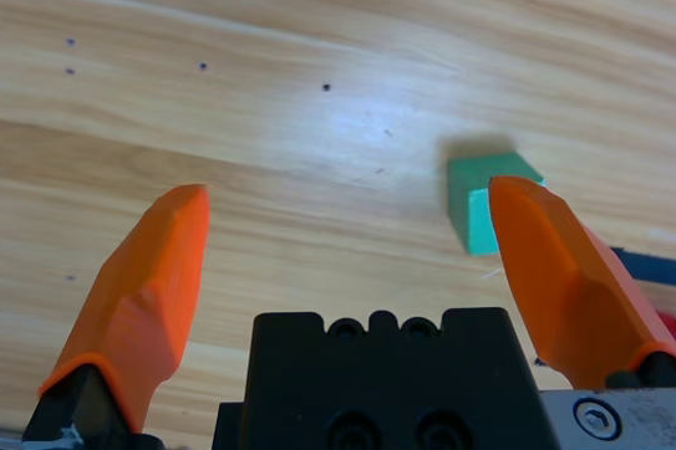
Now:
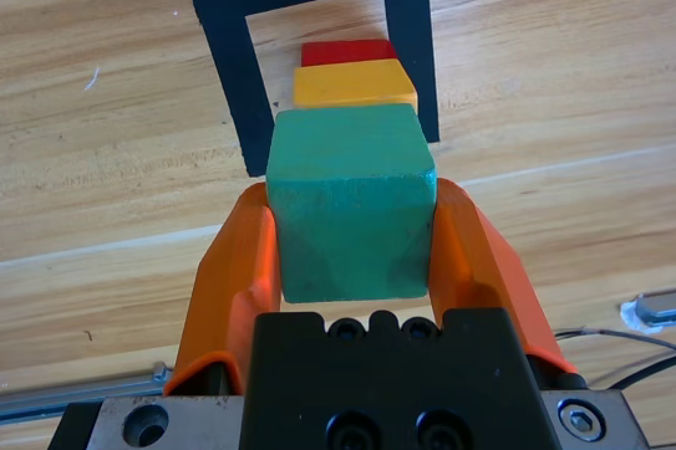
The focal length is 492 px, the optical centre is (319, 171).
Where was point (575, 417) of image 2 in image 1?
on the gripper
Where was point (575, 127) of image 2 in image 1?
out of view
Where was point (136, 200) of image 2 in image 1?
hidden
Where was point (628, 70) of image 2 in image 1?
out of view
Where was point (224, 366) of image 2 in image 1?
on the gripper
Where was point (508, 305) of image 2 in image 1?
on the gripper
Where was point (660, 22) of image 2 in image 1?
out of view
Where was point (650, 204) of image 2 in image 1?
out of view
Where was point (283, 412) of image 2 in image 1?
on the gripper
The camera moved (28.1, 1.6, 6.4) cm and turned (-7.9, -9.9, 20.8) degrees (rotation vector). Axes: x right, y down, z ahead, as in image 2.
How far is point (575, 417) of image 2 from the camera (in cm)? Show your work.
In image 1: it moves with the camera, so can't triangulate
Depth ≈ 7.8 cm
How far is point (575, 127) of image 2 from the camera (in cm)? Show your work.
In image 1: out of view, so can't triangulate
Depth ≈ 25.2 cm
